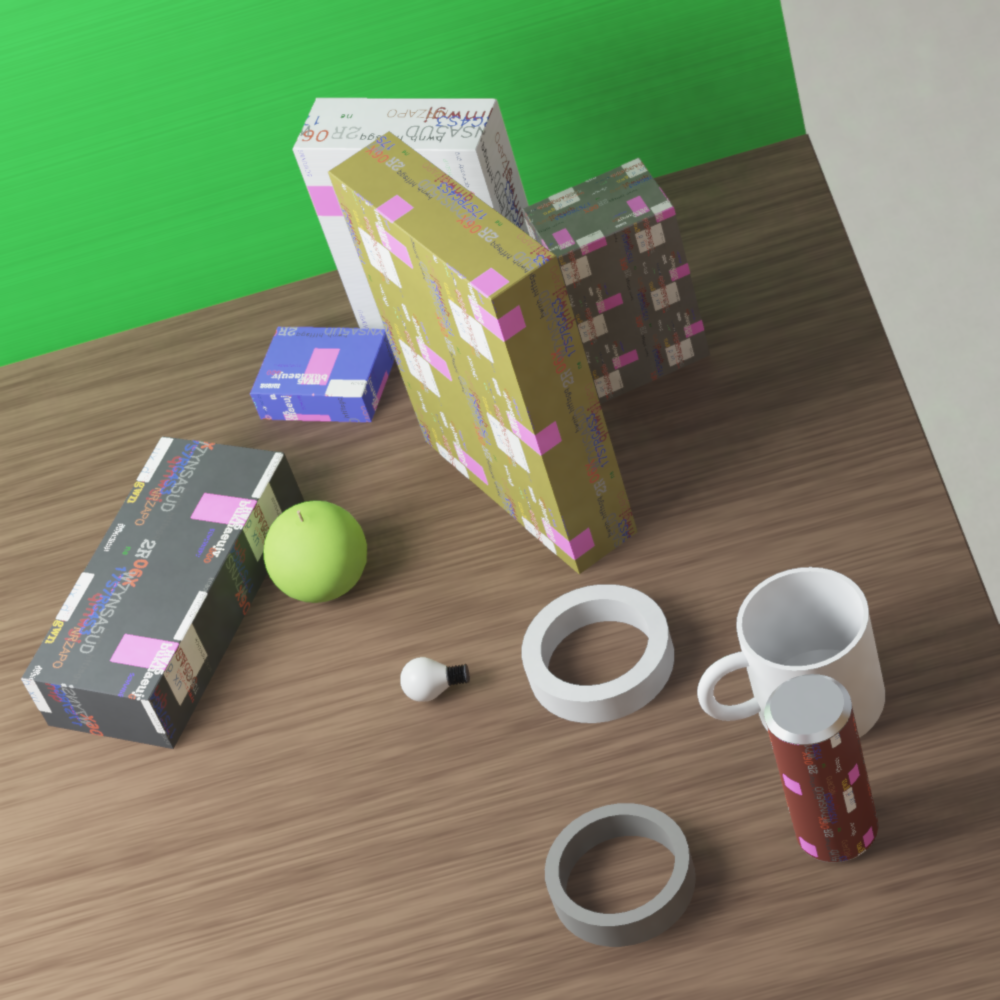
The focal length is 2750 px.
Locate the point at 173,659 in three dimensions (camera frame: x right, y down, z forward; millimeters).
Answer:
(-228, 111, 1917)

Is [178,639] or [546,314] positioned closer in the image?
[546,314]

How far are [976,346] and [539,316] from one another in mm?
1468

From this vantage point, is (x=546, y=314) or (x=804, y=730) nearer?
(x=804, y=730)

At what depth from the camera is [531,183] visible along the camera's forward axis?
233.6 centimetres

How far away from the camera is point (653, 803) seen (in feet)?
5.92

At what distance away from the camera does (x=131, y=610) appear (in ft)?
6.41

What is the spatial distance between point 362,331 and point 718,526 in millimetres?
351

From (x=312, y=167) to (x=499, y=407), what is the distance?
279 millimetres

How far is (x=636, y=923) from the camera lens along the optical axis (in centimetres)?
172.0

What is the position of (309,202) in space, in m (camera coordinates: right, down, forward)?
(-0.160, -0.250, 2.312)

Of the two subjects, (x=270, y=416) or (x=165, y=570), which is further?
(x=270, y=416)

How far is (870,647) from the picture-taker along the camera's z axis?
1.77 meters

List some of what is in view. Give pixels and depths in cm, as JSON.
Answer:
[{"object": "mug", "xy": [802, 636], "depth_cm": 184.4}, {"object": "box", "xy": [323, 374], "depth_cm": 211.2}]

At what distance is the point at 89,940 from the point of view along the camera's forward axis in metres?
1.84

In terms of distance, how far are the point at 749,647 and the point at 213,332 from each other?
0.64 m

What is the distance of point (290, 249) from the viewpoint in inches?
92.30

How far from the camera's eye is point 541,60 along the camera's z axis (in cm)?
224.7
